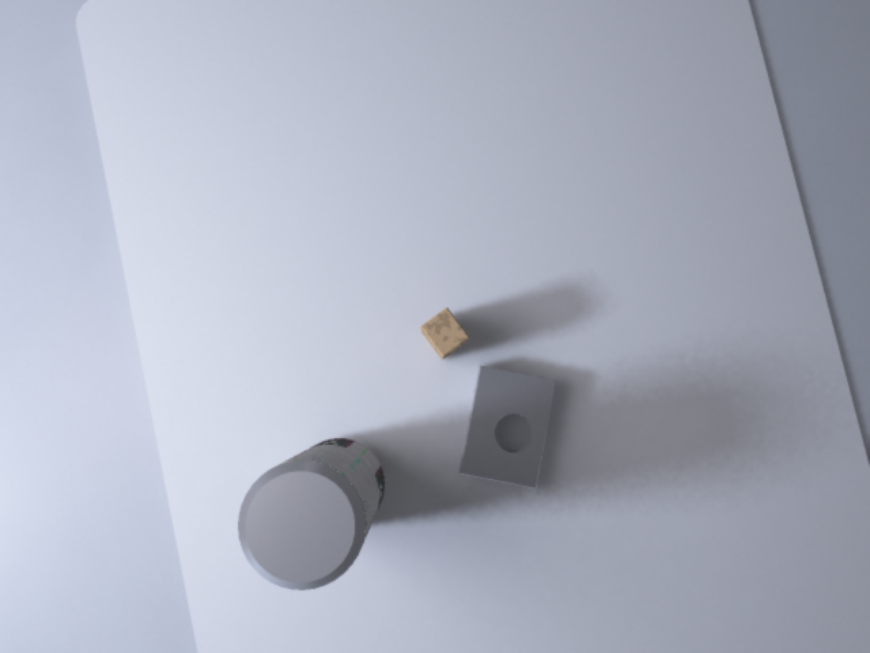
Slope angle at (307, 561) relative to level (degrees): 0
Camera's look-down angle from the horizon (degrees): 86
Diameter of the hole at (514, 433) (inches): 0.9
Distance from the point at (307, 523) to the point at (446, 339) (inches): 5.1
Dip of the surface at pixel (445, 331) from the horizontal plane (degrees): 0
